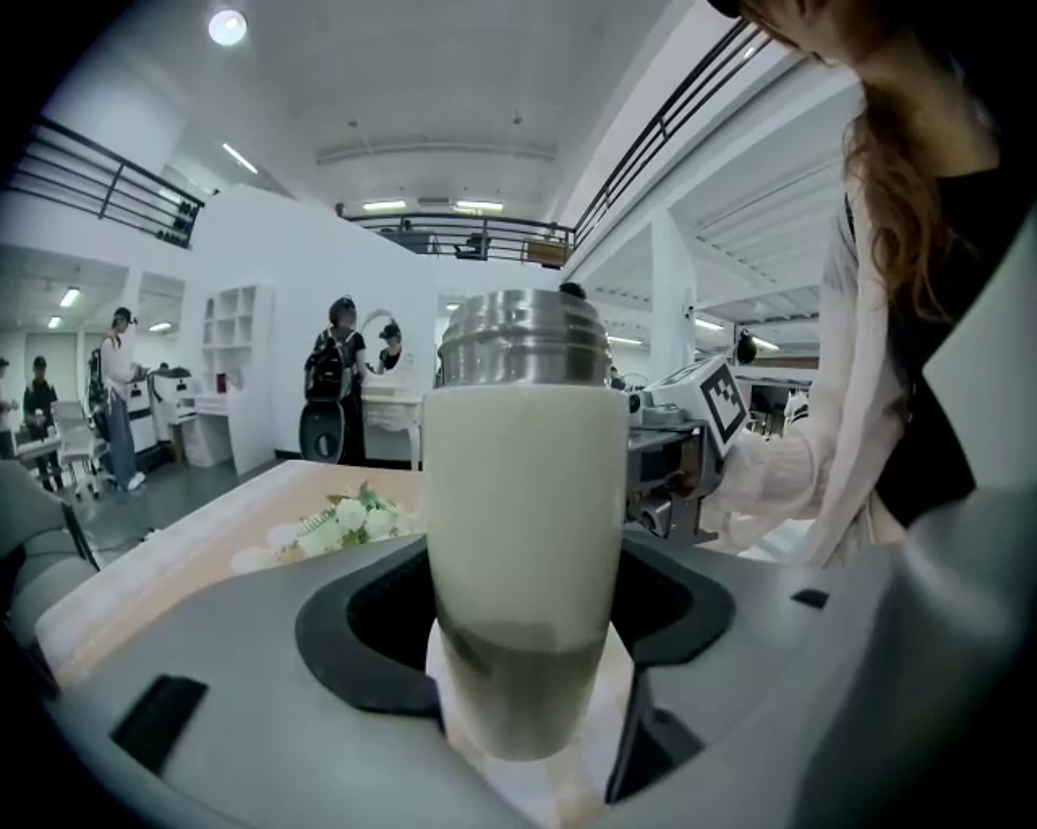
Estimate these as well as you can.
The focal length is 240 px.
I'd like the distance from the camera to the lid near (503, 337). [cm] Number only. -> 8.2
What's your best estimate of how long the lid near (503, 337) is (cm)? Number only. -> 6.0
